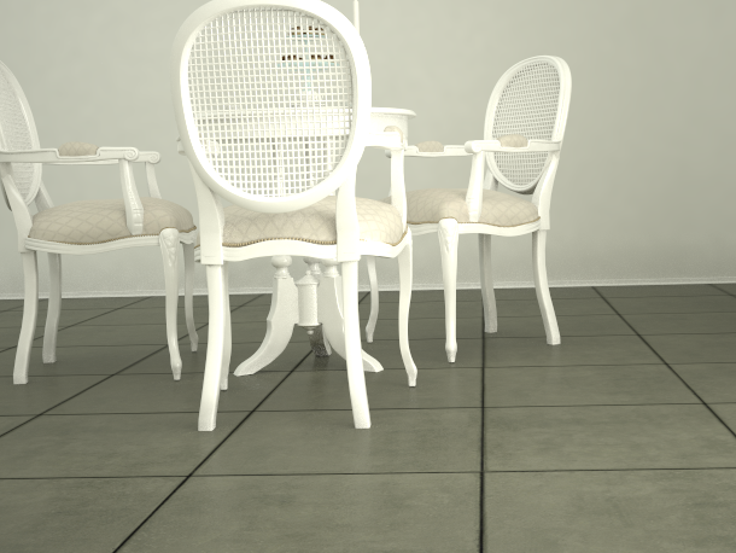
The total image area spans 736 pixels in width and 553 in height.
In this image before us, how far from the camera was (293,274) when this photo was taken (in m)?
5.89

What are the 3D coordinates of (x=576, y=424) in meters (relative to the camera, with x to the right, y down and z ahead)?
(0.51, 0.36, 2.61)

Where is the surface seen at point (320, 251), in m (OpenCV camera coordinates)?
(-0.12, -0.06, 2.66)

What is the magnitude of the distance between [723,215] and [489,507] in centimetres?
405

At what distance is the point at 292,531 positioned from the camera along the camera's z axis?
6.28 ft

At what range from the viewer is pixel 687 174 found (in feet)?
18.4

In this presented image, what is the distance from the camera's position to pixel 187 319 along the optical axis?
154 inches

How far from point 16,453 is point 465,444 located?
41.1 inches

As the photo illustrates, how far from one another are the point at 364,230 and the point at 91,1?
378 centimetres

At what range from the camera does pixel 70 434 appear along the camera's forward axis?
2737 mm

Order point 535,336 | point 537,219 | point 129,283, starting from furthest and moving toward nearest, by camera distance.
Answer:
1. point 129,283
2. point 535,336
3. point 537,219

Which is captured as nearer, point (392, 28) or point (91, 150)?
point (91, 150)

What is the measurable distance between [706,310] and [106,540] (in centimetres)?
328

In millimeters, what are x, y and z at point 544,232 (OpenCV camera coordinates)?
(635, -158, 3792)

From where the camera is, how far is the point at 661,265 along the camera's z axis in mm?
5661

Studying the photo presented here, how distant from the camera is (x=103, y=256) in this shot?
236 inches

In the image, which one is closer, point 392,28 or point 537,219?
point 537,219

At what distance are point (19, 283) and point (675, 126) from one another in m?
3.70

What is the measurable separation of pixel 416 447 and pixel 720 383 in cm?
107

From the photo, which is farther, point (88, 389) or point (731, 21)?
point (731, 21)

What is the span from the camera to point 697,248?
18.5 ft

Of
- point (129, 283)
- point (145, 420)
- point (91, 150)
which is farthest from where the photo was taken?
point (129, 283)

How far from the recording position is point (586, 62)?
18.4ft
